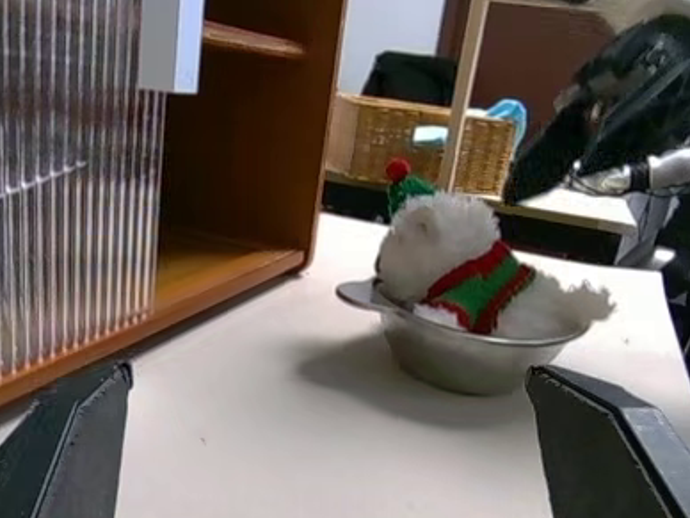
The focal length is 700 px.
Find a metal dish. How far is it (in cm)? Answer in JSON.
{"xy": [459, 362], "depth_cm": 36.4}
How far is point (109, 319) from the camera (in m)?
0.34
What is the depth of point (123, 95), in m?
0.30
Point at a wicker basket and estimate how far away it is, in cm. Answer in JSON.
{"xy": [374, 130], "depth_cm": 124.3}
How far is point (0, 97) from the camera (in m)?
0.25
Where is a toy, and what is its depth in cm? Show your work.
Position in the image: (445, 264)
Opposite edges: (392, 229), (588, 325)
Span in the image = √((588 − 392)² + (325 − 229)²) = 218 px
Physical span ≈ 12.0 cm
Distance = focal length × physical span / span in the image = 700 × 12.0 / 218 = 38.5 cm
